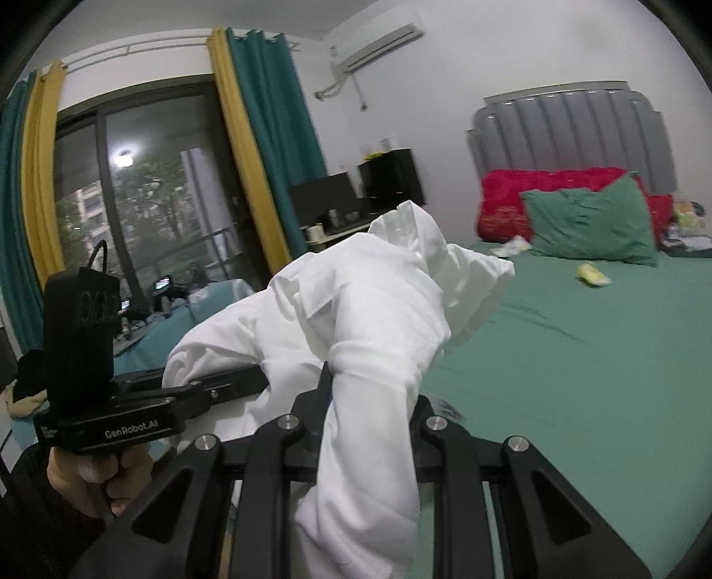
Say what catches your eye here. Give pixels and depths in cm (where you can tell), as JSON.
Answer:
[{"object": "grey headboard", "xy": [570, 134]}, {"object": "green bed", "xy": [579, 370], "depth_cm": 40.8}, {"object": "red pillow", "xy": [507, 201], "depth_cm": 125.3}, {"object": "green pillow", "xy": [592, 223]}]

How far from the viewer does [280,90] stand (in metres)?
1.59

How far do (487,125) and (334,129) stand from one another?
1332 mm

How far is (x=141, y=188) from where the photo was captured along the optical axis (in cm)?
124.6

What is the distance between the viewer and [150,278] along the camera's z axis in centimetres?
135.9

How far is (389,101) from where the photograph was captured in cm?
186.9

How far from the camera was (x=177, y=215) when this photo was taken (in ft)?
4.79

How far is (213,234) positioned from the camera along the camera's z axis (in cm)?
162.5

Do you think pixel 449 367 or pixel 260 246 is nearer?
pixel 449 367

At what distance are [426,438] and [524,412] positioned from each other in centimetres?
45.5

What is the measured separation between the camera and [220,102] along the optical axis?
1.37 m

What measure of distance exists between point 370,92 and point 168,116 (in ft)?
5.53

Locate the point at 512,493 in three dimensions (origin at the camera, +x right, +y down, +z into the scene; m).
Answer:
(0.042, 0.053, 0.050)

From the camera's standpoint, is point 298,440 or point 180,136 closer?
point 298,440

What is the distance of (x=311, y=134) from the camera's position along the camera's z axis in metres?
1.79

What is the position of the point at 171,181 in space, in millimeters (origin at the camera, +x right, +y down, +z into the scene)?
(-1230, -769, 1383)

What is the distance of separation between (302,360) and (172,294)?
102.9 cm

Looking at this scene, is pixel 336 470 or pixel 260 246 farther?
pixel 260 246
